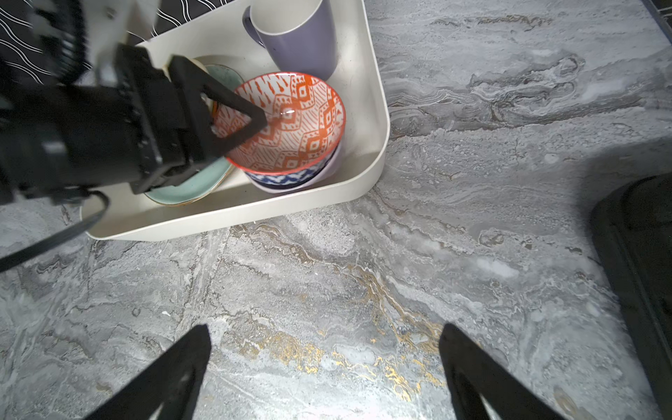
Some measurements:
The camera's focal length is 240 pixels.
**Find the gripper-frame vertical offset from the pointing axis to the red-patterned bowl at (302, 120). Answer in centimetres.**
5 up

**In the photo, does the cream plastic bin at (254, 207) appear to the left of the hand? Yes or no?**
Yes

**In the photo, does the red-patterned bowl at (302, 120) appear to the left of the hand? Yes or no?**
Yes

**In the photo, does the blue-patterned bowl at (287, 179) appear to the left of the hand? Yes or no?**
Yes

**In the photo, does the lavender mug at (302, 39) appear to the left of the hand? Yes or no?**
Yes

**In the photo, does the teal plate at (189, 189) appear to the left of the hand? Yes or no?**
Yes

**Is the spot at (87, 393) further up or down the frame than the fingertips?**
Down

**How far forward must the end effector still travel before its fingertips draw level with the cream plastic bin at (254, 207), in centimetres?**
13

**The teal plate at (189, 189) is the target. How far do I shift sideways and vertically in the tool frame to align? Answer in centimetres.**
17 left and 3 down

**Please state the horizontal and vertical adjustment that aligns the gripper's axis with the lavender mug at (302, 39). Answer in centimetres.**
2 left and 12 up

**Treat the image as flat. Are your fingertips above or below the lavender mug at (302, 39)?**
Below

